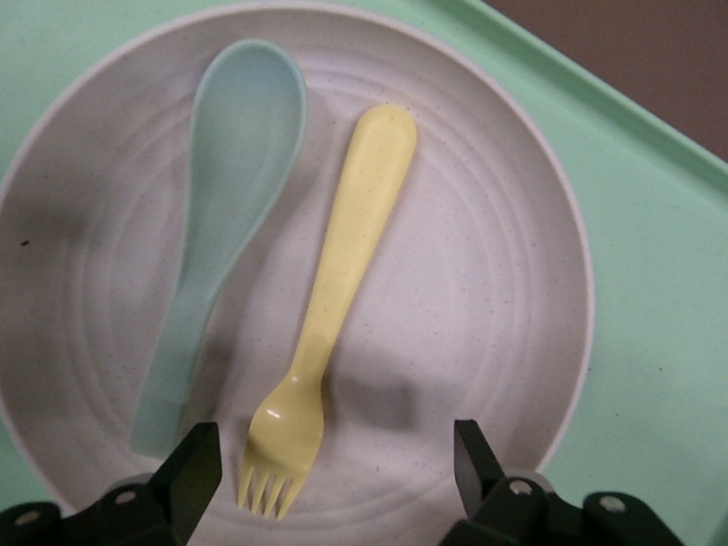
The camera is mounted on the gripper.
Query: If the wrist turned the camera toward the tray at (648, 274), would it be turning right or left?
Result: right
Query: If the image were flipped top to bottom before planning, on which side, left or right, would the tray at (648, 274) appear?
Result: right
